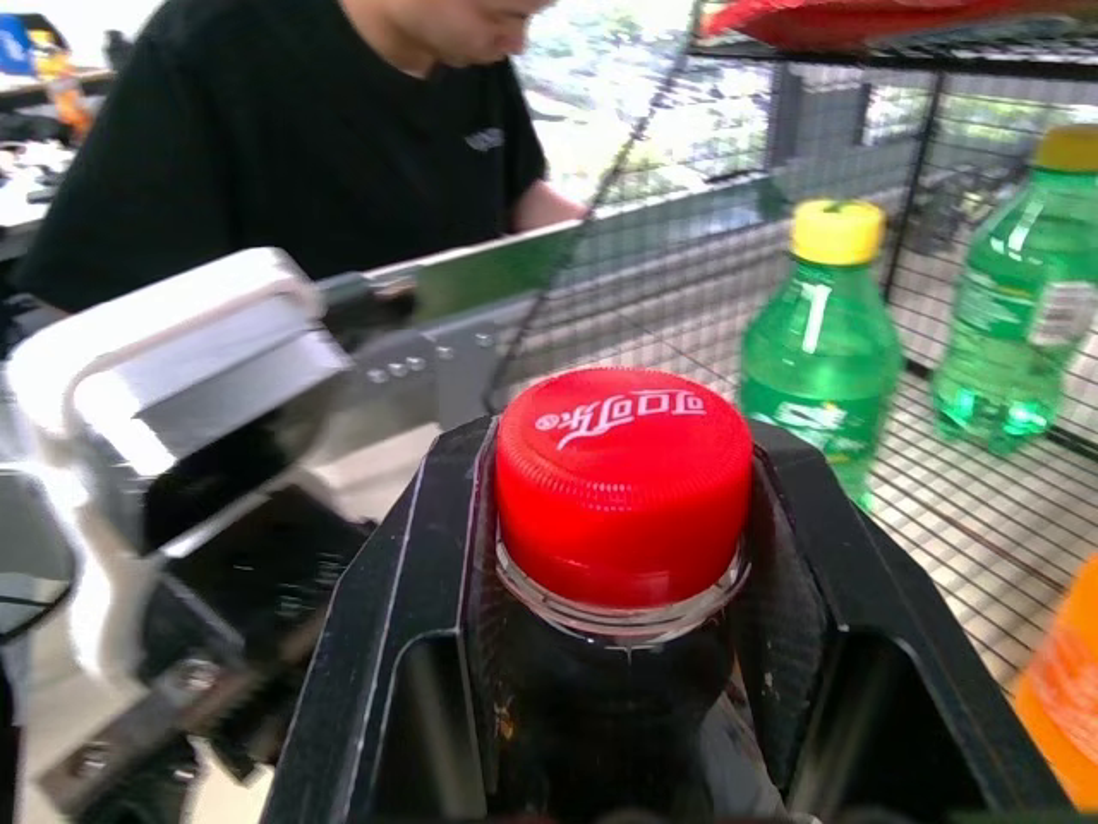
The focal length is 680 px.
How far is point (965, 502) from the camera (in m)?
0.331
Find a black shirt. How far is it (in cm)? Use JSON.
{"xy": [253, 127], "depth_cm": 60.3}
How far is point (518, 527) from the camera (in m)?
0.075
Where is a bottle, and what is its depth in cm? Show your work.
Pixel: (820, 344)
Endpoints: (749, 328), (901, 363)
Span in the image = √((901 − 749)² + (363 − 328)²) = 156 px
Physical span ≈ 5.6 cm
Depth = focal length × physical span ÷ span in the image = 680 × 5.6 ÷ 156 = 24.4 cm
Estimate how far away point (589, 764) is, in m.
0.085
